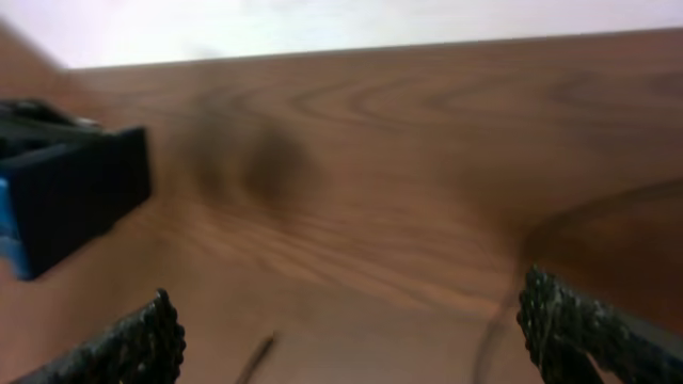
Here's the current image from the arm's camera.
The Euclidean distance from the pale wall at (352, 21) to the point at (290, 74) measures 12cm.
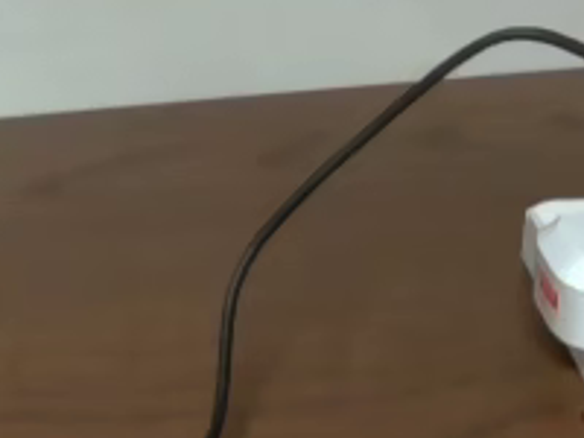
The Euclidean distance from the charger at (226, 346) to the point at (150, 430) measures 5cm.
